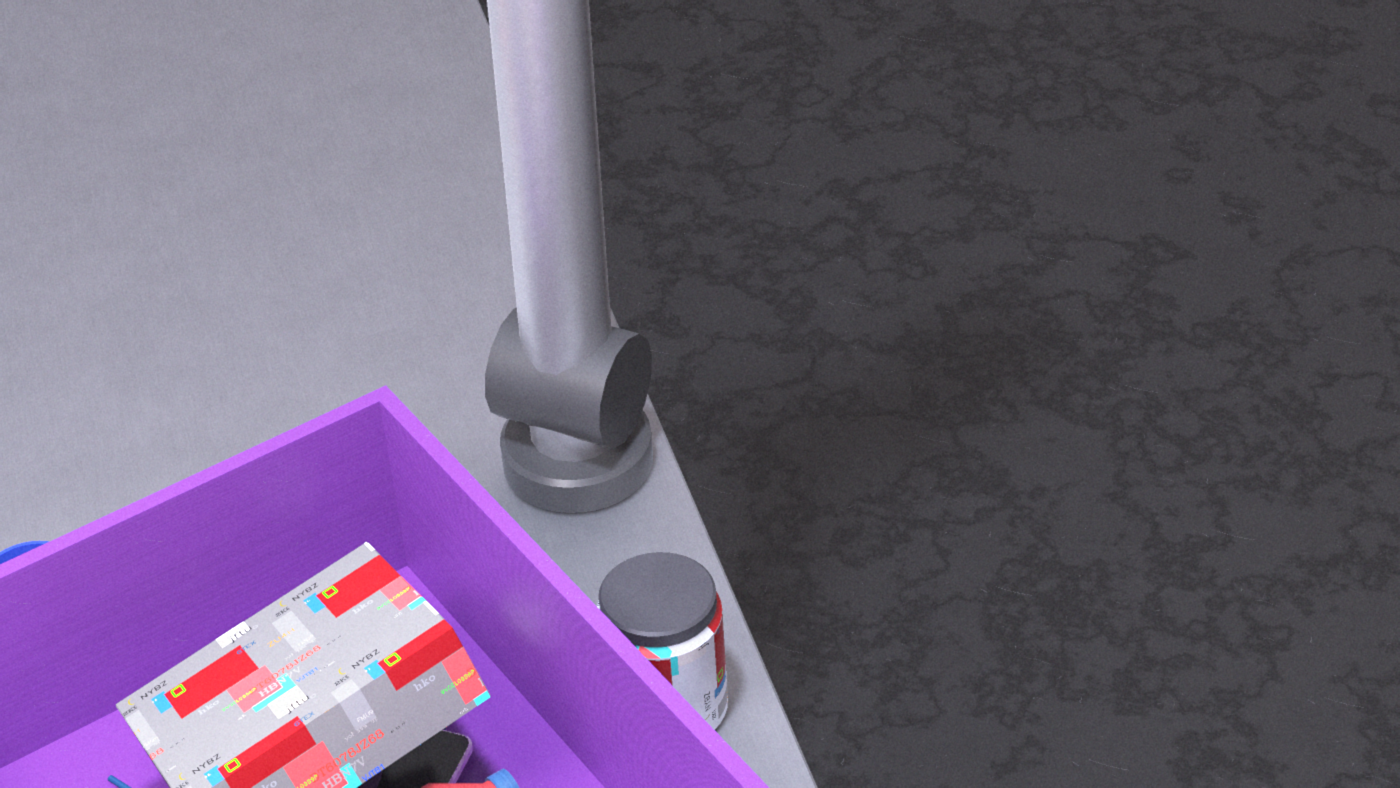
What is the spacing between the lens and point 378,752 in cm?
171.4

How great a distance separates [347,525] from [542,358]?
0.626 ft

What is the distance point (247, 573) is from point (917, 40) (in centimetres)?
227.5

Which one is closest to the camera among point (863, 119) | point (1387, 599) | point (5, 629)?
point (5, 629)

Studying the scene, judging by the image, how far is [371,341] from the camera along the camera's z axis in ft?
7.378

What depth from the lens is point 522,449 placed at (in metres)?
2.086

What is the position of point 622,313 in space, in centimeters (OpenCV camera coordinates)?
(-10.3, -10.7, 357.1)

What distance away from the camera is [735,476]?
3322 mm

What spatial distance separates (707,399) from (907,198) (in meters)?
0.494

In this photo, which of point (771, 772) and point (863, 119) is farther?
point (863, 119)

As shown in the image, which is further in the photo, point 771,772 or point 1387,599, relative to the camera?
point 1387,599

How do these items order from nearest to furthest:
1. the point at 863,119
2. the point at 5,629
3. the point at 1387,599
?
the point at 5,629
the point at 1387,599
the point at 863,119

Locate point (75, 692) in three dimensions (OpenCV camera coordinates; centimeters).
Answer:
(-44.4, 21.2, 191.0)

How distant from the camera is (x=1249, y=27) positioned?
4.006 m

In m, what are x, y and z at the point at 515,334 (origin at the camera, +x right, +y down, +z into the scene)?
(-0.140, -0.045, 2.035)

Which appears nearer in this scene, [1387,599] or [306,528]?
[306,528]

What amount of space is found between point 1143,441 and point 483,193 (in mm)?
1220

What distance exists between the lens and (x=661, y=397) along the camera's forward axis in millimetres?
3440

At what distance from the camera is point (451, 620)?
199.5cm

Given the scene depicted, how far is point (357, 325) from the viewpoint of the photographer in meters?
2.266

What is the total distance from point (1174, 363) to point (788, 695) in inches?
29.50

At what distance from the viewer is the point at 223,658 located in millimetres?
1791

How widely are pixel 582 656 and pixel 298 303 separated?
24.39 inches
